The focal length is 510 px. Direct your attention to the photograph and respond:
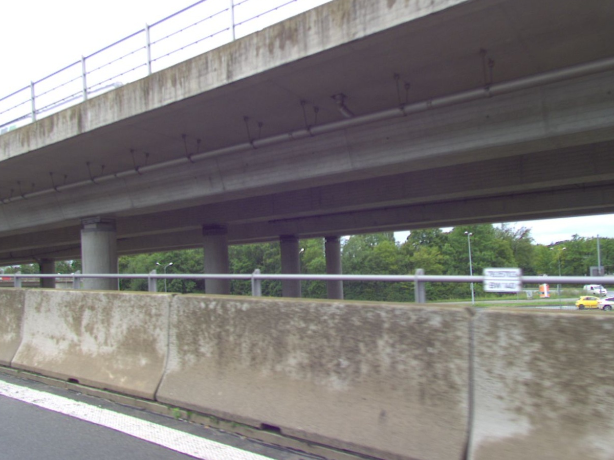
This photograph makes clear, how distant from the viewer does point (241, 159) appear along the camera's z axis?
43.4 feet

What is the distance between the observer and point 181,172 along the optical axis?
14.5 metres

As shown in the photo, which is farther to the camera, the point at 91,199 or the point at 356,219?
the point at 356,219

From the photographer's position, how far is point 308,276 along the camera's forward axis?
556 cm

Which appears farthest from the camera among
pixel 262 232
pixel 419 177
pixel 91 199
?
pixel 262 232

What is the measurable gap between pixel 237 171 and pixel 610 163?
10.7 metres

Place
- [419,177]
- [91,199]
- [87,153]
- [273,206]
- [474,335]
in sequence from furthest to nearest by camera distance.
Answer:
[474,335] > [273,206] > [419,177] > [91,199] > [87,153]

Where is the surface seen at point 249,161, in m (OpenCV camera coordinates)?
(-1.46, -1.69, 13.10)

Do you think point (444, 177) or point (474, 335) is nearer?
point (444, 177)

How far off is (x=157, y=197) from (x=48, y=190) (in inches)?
208

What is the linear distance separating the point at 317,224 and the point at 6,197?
53.9 ft

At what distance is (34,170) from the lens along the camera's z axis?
15.0m

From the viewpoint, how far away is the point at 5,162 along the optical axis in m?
13.3

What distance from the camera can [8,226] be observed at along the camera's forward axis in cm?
2040

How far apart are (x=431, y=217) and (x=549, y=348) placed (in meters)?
15.1

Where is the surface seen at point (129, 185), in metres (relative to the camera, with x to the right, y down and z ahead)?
(-5.53, -1.36, 15.78)

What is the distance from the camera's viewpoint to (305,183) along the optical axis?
43.0 feet

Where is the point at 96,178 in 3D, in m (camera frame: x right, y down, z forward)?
(-6.72, -1.61, 16.13)

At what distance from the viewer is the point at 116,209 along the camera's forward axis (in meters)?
16.5

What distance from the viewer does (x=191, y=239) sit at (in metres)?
36.0

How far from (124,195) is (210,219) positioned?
826 cm

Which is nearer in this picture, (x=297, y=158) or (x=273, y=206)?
(x=297, y=158)

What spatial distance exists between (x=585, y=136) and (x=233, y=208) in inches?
639
